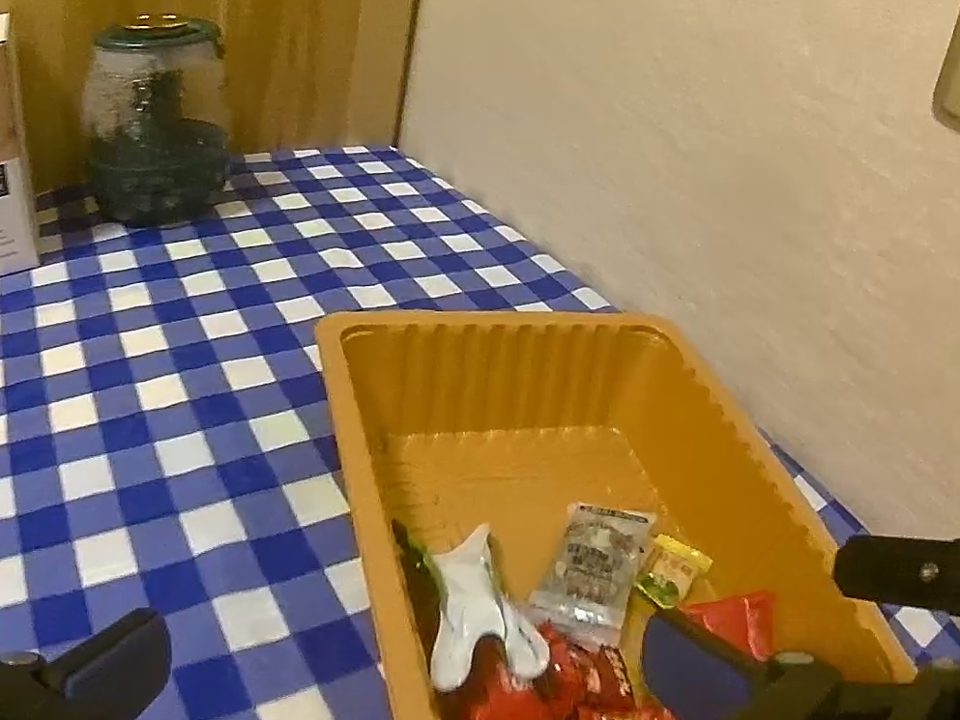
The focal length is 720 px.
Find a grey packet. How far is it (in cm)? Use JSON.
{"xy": [590, 569], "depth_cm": 31.2}
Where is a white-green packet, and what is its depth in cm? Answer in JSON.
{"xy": [472, 608], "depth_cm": 26.0}
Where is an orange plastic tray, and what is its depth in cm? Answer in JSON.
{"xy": [738, 429], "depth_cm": 34.4}
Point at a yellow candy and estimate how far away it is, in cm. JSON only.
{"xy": [672, 571], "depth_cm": 33.3}
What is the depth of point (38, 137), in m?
0.545
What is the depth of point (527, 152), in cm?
58.5
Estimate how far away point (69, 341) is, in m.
0.432
